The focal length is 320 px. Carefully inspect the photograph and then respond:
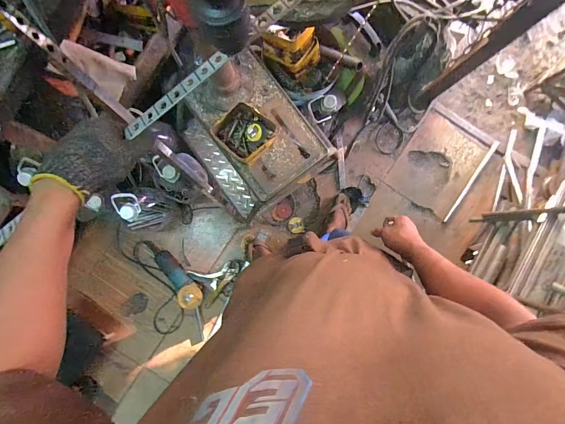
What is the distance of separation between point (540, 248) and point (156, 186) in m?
1.189

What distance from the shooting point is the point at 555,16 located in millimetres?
1412

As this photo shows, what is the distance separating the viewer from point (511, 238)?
1.104 metres

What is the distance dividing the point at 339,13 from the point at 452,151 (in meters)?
0.771

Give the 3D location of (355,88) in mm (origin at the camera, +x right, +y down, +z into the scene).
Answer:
(231, -391, 1000)

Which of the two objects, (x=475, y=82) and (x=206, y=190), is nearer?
(x=206, y=190)

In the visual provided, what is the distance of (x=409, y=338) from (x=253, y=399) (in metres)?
0.114

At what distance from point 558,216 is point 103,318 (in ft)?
5.171

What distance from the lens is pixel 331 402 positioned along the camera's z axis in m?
0.179

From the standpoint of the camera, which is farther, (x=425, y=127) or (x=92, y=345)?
(x=425, y=127)

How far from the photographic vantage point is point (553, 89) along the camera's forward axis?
4.349ft

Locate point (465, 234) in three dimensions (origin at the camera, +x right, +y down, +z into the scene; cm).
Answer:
(76.8, 9.6, 133.1)

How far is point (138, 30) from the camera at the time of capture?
33.26 inches

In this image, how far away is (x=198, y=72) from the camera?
0.384m

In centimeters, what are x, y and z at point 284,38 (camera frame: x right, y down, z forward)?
(0.6, -43.6, 79.6)

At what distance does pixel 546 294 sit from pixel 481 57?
736 mm

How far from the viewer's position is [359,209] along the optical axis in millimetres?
1316

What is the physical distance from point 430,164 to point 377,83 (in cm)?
52.1

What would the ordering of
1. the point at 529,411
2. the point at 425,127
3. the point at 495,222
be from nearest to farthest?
1. the point at 529,411
2. the point at 495,222
3. the point at 425,127

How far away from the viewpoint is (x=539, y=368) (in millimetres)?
183

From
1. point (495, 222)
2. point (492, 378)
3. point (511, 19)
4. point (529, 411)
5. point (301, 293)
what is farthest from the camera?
point (495, 222)

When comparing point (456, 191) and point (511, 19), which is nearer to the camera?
point (511, 19)

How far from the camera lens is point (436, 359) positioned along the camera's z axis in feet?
0.644
